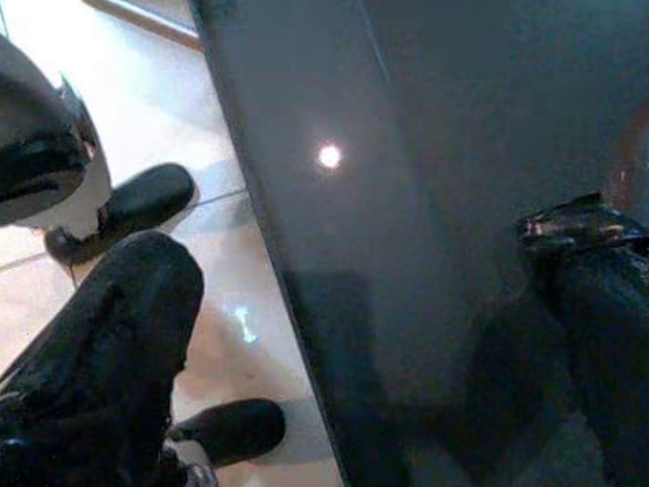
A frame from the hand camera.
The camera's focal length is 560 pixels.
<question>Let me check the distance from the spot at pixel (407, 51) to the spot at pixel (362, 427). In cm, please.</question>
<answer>~9.2cm.</answer>
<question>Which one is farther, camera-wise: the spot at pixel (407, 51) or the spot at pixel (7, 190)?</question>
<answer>The spot at pixel (7, 190).</answer>
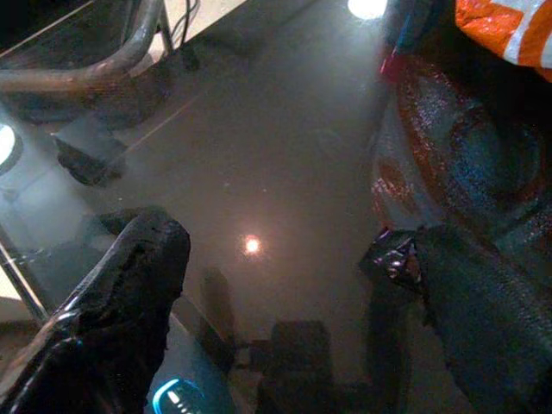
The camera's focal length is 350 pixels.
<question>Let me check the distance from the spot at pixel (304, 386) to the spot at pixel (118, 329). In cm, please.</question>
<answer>~9.3cm.</answer>
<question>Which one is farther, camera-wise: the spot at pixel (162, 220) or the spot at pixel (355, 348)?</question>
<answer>The spot at pixel (355, 348).</answer>
